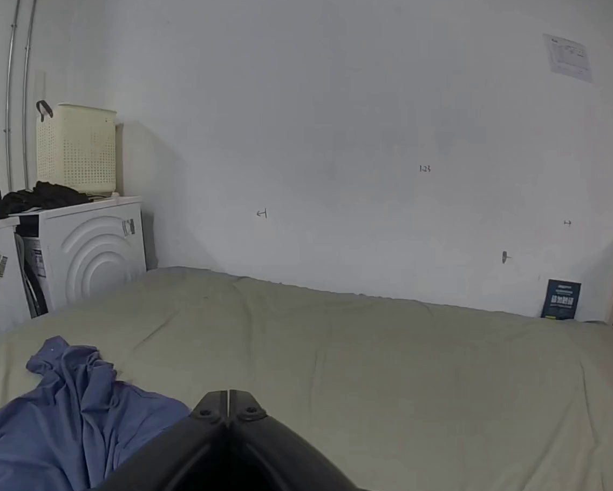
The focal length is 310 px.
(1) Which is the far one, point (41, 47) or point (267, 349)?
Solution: point (41, 47)
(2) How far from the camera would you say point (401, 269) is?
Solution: approximately 114.7 cm
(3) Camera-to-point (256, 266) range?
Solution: approximately 132.2 cm
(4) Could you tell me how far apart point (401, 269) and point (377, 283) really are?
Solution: approximately 10.5 cm
